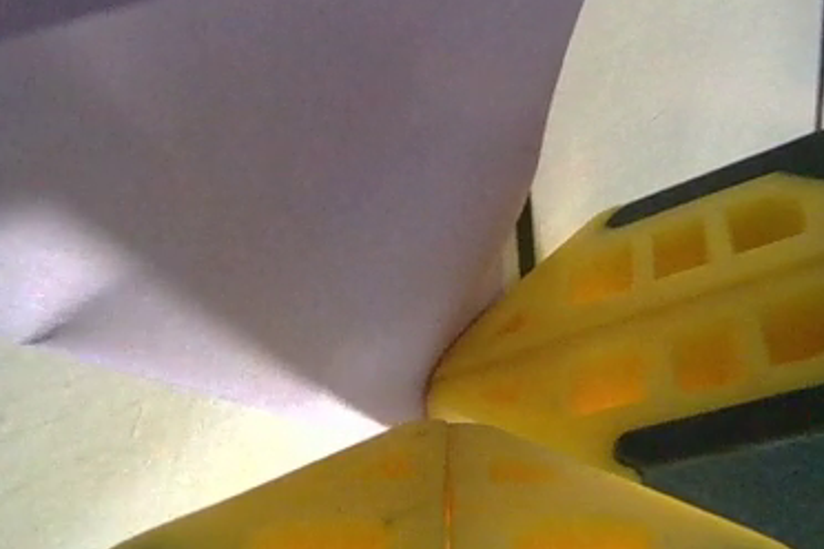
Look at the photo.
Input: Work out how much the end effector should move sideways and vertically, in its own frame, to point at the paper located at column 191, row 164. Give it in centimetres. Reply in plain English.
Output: Aligning the claw with the paper located at column 191, row 164 in the tool frame takes 2.7 centimetres to the left and 2.9 centimetres up.
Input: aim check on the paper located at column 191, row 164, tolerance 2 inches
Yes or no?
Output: Yes
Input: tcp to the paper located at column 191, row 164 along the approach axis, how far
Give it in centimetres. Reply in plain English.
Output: The axial distance from the jaws to the paper located at column 191, row 164 is 1.4 centimetres.
